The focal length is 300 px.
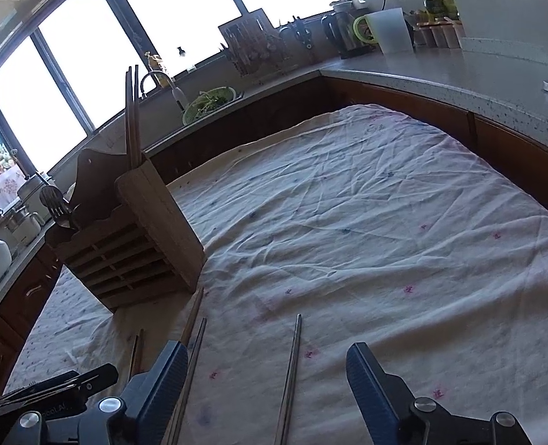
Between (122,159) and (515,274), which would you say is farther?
(122,159)

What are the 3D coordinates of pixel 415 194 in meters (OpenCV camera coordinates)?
(0.139, -0.032, 0.273)

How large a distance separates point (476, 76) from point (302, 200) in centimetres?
37.9

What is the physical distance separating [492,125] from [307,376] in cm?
37.5

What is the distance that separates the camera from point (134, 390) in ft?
0.236

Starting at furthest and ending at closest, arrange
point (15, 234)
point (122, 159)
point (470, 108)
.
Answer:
point (15, 234), point (470, 108), point (122, 159)

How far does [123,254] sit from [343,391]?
0.798 feet

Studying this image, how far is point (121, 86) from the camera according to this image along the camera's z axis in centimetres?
174.1

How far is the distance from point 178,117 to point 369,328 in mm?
1777

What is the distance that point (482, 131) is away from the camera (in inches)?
13.20

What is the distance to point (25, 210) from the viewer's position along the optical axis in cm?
124.6

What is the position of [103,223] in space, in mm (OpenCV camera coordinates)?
(-165, -4, 259)

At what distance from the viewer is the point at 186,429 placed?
6.49 inches

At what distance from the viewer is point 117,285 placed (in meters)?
0.306

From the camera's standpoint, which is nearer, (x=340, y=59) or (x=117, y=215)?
(x=117, y=215)

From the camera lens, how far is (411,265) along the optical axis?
0.670ft

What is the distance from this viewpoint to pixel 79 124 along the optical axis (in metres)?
1.794

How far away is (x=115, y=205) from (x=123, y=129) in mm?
1680

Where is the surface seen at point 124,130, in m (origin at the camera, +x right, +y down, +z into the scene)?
(-0.931, -0.616, 1.679)

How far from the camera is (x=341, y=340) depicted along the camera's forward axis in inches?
7.14

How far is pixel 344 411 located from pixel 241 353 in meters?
0.094

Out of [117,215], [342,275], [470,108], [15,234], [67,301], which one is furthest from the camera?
[15,234]

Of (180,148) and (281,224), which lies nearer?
(281,224)
